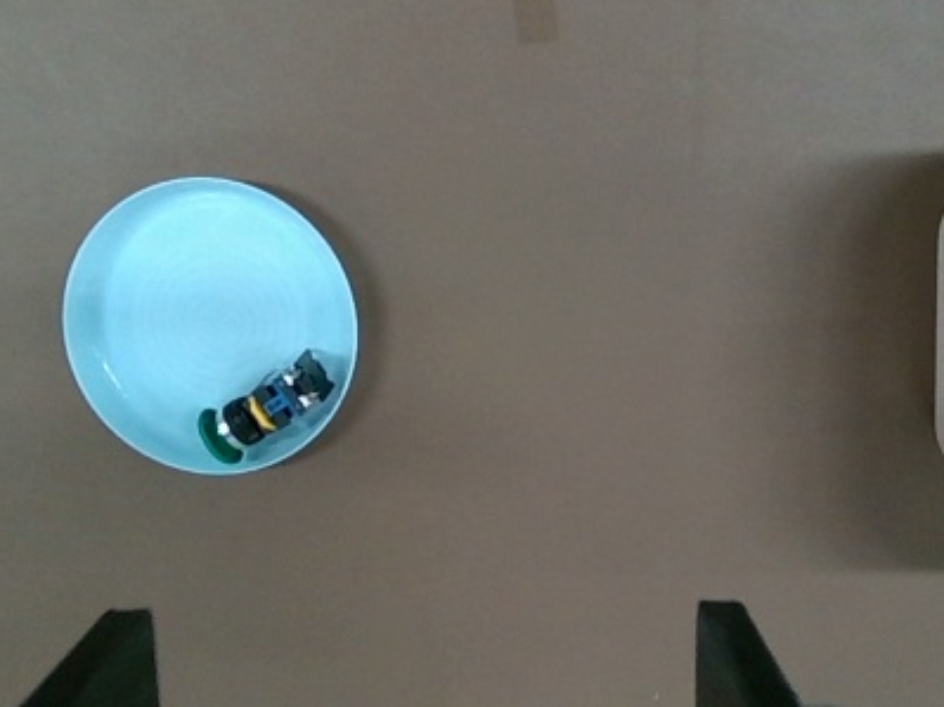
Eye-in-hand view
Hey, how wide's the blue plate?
roughly 18.3 centimeters
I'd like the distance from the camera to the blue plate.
roughly 56.8 centimeters
